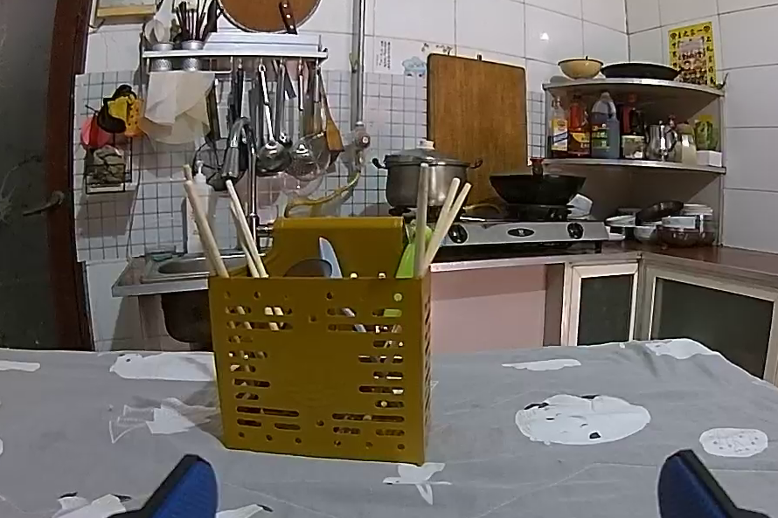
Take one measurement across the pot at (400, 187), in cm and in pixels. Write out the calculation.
Physical span: about 28.2 cm
Edge pixels: (386, 188), (480, 164)
Span in the image = sqrt((480 - 386)^2 + (188 - 164)^2) = 97 px
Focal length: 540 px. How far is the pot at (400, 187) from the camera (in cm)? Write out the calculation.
Distance = focal length * physical span / span in the image = 540 * 28.2 / 97 = 157.0 cm
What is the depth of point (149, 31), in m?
1.342
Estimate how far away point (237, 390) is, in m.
0.363
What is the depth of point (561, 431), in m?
0.395
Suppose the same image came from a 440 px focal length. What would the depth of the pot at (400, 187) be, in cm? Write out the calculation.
Distance = focal length * physical span / span in the image = 440 * 28.2 / 97 = 127.9 cm
